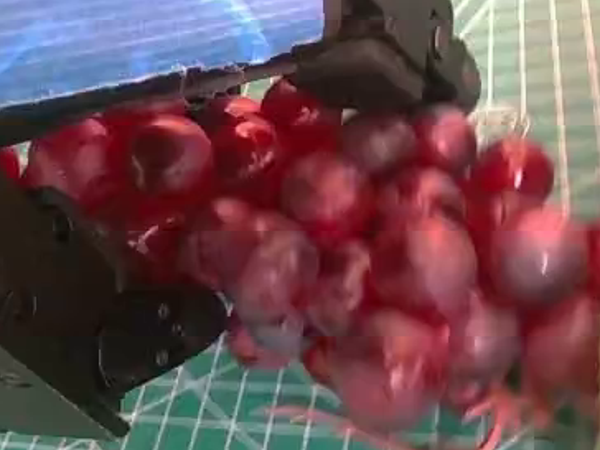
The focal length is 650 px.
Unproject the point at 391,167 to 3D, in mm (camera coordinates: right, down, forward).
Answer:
(17, -11, 122)

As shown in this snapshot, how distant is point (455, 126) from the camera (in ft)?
0.41

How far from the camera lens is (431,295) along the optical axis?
0.11 meters

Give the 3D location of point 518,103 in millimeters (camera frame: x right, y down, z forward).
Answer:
(64, -36, 184)

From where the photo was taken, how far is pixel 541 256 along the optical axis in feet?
0.36

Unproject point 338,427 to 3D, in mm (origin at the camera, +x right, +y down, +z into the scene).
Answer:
(9, 45, 147)

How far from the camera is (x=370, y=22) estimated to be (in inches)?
3.87

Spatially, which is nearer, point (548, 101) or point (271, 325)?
point (271, 325)

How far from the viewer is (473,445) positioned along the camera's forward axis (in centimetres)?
13.4

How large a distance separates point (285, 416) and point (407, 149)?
0.232 feet

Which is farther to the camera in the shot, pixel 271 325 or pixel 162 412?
pixel 162 412

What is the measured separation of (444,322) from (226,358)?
0.247ft

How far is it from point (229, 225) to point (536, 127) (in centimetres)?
10.2

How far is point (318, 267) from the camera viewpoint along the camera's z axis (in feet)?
0.38

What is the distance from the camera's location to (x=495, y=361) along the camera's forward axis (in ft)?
0.37

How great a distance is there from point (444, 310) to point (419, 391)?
0.01m

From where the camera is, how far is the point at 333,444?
0.478ft

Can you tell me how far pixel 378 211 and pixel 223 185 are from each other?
0.099 ft

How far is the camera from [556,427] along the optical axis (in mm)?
130

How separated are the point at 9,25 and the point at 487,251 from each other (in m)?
0.09

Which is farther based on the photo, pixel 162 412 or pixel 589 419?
pixel 162 412
